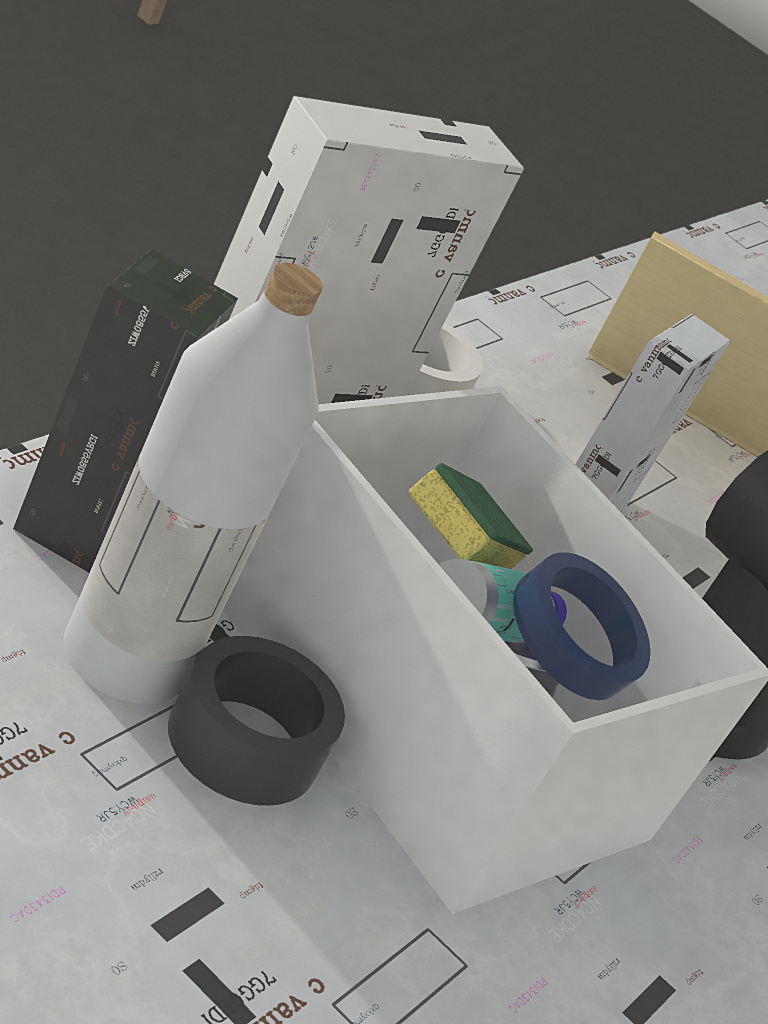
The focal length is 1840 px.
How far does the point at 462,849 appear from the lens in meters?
1.15

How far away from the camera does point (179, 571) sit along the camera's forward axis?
1130 millimetres

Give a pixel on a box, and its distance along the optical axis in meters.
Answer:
(115,402), 1.202 meters

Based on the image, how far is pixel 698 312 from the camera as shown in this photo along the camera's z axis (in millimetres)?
1695

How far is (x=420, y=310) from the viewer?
1459mm

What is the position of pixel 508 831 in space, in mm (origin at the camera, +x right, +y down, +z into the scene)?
(76, 195, 1123)

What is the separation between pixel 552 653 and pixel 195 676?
0.23 m

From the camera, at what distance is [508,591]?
1.20 meters

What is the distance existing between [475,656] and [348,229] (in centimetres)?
39.0

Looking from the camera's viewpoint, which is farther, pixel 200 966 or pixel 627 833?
pixel 627 833

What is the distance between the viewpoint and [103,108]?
3685 mm

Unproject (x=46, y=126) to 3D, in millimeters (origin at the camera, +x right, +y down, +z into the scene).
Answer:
(-647, -739, 3531)

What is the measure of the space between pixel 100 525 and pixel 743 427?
77.3 cm

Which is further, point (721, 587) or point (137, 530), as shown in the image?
point (721, 587)

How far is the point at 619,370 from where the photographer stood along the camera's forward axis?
1826 mm

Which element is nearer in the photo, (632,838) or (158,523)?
(158,523)

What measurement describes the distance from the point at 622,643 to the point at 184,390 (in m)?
0.36

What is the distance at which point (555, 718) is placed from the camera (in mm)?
1083
